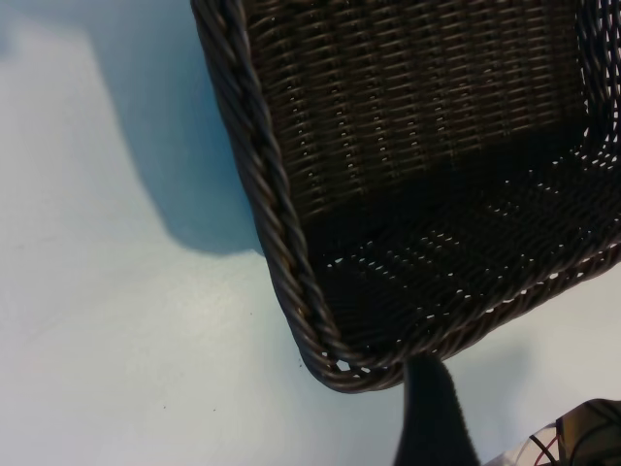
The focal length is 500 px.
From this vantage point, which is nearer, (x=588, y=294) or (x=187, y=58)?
(x=187, y=58)

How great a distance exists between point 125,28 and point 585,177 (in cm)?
24.1

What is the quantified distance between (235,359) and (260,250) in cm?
5.8

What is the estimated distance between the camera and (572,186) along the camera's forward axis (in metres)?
0.271

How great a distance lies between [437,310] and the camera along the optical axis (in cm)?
21.0

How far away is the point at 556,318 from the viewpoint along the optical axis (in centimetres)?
38.3

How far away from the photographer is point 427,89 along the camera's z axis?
0.258m

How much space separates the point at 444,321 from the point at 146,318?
132 mm

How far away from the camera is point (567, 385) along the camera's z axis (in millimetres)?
415

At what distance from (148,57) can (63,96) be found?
0.118 feet

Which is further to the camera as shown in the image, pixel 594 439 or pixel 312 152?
pixel 594 439

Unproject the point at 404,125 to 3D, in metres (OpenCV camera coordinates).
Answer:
(0.045, -0.048, 0.257)

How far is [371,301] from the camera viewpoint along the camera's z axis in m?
0.221

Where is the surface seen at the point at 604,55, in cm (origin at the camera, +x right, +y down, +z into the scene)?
(16.2, -9.2, 28.4)

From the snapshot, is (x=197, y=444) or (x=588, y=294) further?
(x=588, y=294)

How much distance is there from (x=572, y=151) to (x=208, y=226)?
0.215 m

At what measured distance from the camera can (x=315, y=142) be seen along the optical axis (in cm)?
23.8

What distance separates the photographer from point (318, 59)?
0.230 m

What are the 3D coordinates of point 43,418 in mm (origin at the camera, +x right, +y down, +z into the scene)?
(-116, 85, 216)

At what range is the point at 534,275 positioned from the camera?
0.714ft

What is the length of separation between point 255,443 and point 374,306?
117 millimetres
